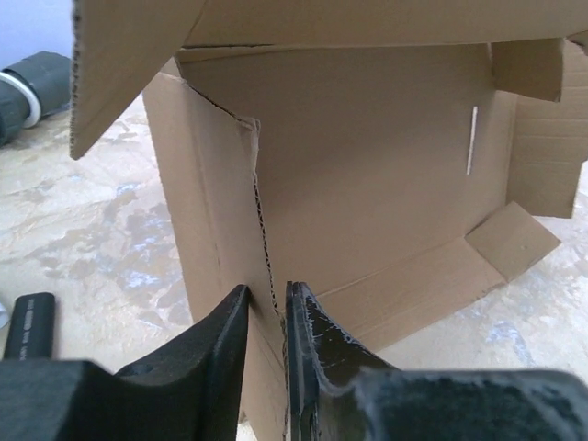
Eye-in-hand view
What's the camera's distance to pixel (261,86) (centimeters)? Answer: 21.5
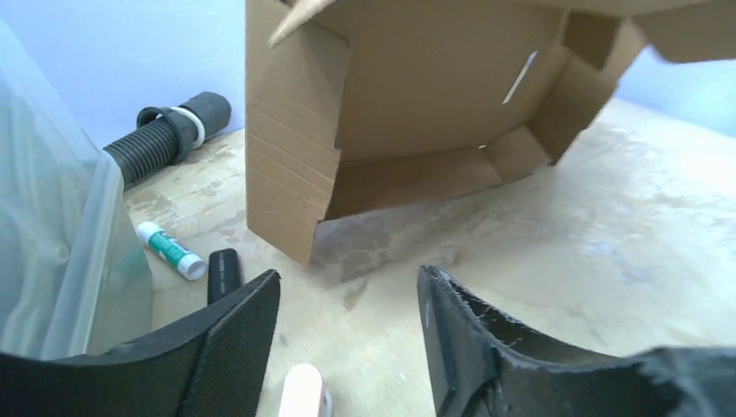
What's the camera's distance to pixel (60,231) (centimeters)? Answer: 18.0
